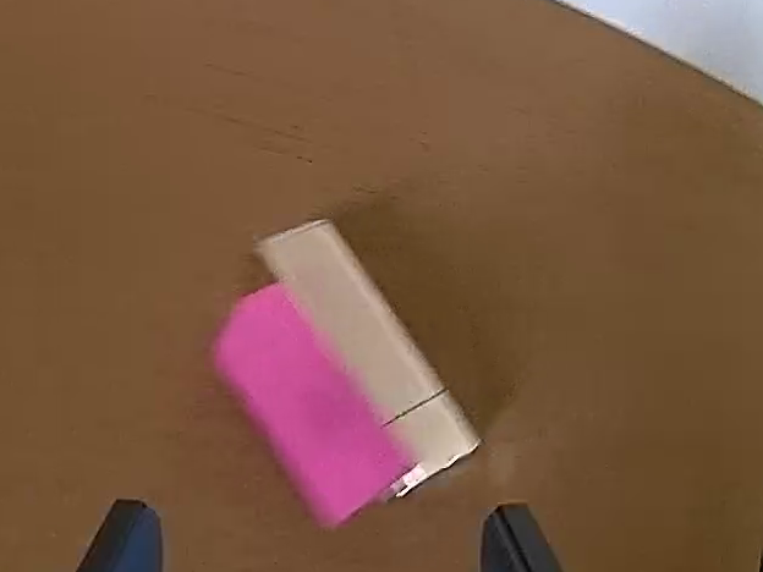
1. What length does the pink block at (341,455) have? (Unit: cm) Number only.
6.9
2. Tell me the distance between the camera and the pink block at (341,455). (Unit: cm) Number only.
21.1
